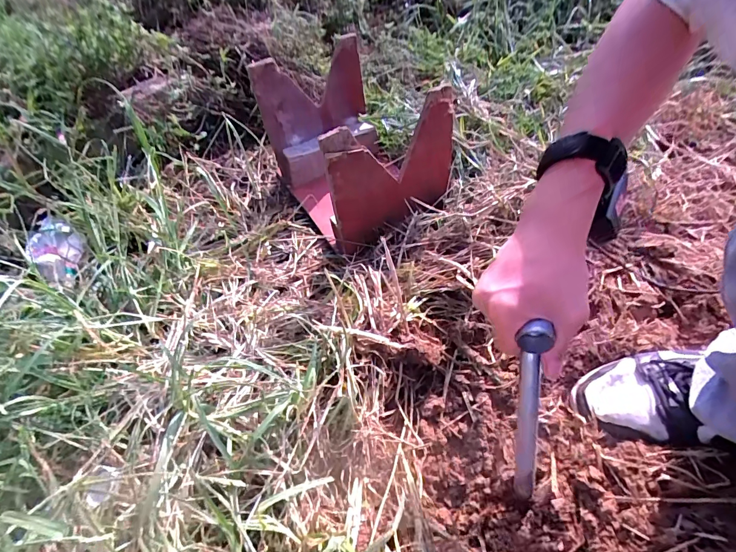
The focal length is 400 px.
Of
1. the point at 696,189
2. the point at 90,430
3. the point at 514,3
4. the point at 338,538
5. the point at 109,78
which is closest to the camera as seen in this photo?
the point at 338,538

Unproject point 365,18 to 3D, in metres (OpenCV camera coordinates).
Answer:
(-0.006, -0.734, 1.142)

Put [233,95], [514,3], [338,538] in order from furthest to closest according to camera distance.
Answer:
[514,3]
[233,95]
[338,538]

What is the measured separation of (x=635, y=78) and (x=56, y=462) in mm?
675

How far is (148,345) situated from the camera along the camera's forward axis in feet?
1.774

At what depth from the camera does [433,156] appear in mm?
615

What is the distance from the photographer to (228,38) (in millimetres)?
934

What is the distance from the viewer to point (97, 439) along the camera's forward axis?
0.444 m

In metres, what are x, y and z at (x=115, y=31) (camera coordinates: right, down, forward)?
(-0.446, -0.433, 0.710)

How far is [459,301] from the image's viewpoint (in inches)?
21.20

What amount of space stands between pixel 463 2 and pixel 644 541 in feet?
4.062

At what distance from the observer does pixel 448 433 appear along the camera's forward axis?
1.526ft

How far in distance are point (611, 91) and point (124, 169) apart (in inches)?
32.07

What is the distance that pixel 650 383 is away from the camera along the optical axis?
0.436 meters

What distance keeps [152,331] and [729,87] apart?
3.421 ft

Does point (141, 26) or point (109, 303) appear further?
point (141, 26)

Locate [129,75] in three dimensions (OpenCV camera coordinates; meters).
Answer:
(-0.471, -0.396, 0.790)

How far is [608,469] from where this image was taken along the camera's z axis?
408 mm

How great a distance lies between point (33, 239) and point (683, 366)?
2.976 feet

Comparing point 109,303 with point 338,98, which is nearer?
point 109,303

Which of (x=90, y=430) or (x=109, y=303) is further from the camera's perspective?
(x=109, y=303)

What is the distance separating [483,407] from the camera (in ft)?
1.585

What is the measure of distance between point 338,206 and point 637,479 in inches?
18.31
